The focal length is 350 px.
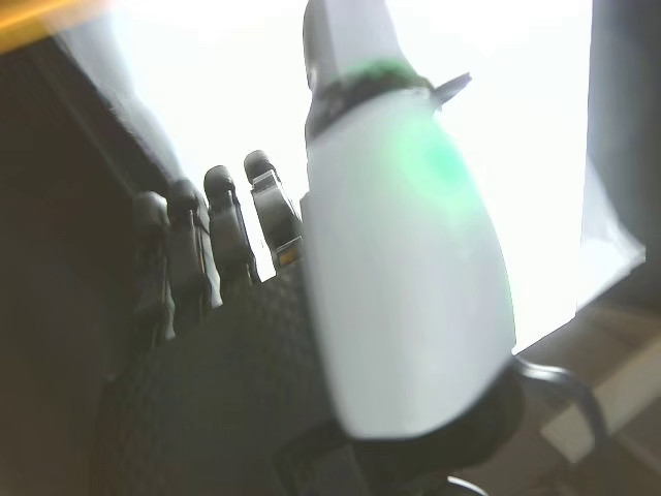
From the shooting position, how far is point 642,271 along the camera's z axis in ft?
2.107

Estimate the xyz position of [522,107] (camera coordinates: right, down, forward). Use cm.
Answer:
(22.2, -21.1, 41.6)

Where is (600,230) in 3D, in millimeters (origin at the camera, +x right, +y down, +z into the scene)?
(445, -81, 578)

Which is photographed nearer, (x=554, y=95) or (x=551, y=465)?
(x=554, y=95)

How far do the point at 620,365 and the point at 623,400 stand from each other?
162 mm

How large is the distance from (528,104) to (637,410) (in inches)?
68.06

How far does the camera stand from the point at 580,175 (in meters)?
0.514

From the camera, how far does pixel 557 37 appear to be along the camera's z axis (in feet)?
1.239

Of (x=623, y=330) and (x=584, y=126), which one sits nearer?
(x=584, y=126)

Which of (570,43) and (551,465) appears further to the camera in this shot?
(551,465)

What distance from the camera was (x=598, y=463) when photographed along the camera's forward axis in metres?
1.479

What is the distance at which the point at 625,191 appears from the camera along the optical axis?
0.550 metres

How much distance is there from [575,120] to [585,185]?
0.120m

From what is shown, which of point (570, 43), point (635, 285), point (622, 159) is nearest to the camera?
point (570, 43)

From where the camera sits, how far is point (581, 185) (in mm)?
525

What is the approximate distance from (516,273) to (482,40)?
348 millimetres

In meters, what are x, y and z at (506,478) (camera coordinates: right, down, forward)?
(0.753, 0.932, 1.543)

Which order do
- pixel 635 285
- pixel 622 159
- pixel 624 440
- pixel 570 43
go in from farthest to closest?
pixel 624 440 > pixel 635 285 > pixel 622 159 > pixel 570 43

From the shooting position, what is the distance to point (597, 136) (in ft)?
1.608

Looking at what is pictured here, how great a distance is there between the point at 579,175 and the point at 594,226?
4.48 inches

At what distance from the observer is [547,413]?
1.574 metres

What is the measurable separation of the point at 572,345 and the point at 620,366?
0.213 m

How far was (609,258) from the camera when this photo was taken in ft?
1.981
